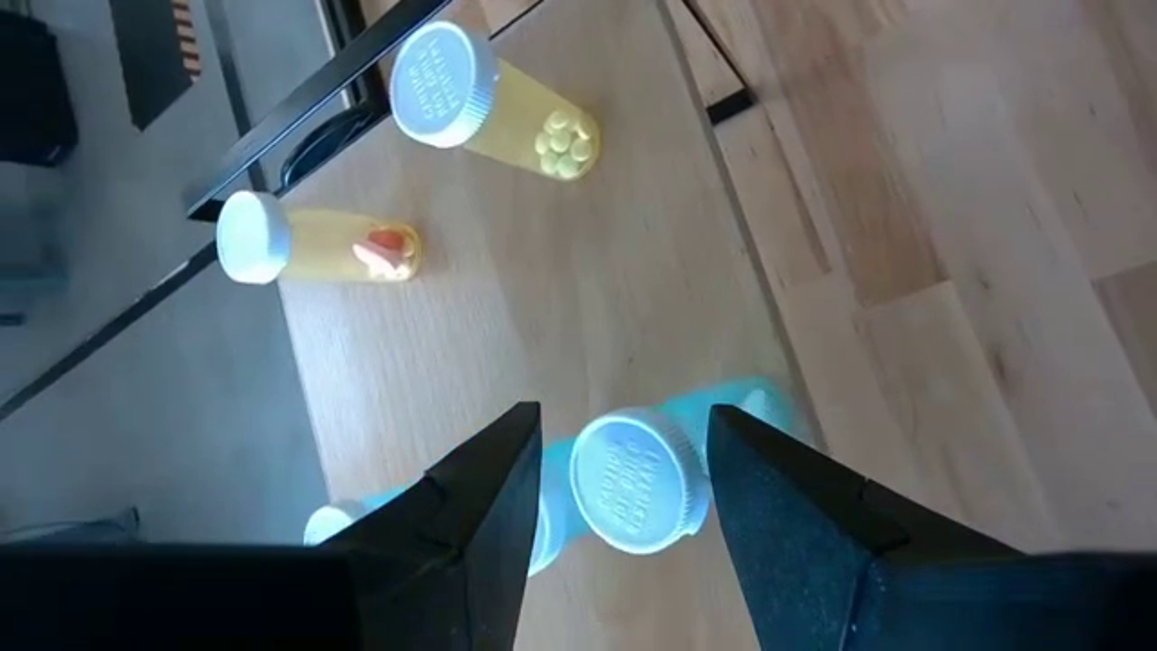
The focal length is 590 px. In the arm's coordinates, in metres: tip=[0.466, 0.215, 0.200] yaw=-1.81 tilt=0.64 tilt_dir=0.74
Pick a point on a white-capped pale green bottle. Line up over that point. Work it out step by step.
White-capped pale green bottle: at (637, 480)
Going straight down, the gripper lands at: (636, 432)
Gap right in the picture ≈ 0.005 m
Gap up in the picture ≈ -0.006 m
Picture right, in the arm's axes = (cos(yaw), sin(yaw)) = (cos(-1.81), sin(-1.81)) = (-0.237, -0.972)
Picture up, in the arm's axes = (-sin(yaw), cos(yaw)) = (0.972, -0.237)
Move = gap right × picture right + gap up × picture up = 0.005 × (-0.237, -0.972) + (-0.006) × (0.972, -0.237) = (-0.007, -0.003) m
Goal = tip + move = (0.466, 0.215) + (-0.007, -0.003) = (0.459, 0.212) m
Distance to move = √((-0.007)² + (-0.003)²) = 0.008 m
Lined up before moving (within 0.02 m)? 0.008 < 0.02, so yes
